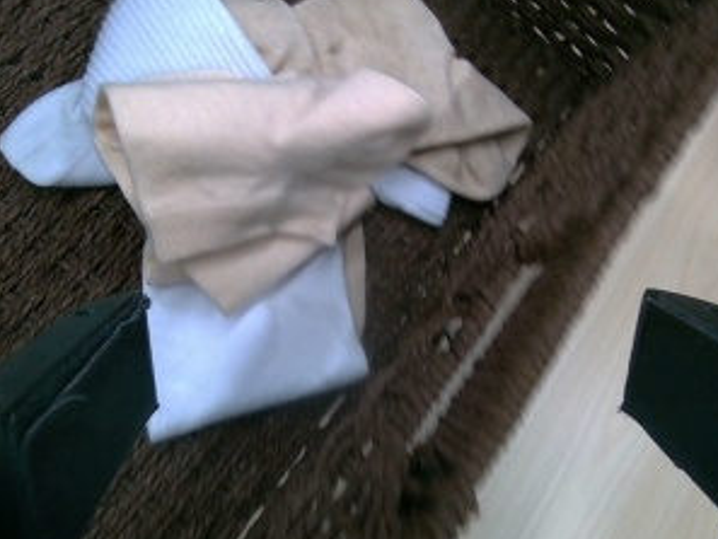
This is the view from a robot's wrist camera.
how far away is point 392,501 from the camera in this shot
12.8 centimetres

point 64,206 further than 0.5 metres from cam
nope

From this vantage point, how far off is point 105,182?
20.6 centimetres

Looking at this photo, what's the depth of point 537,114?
27.5 centimetres

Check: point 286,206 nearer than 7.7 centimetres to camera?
nope

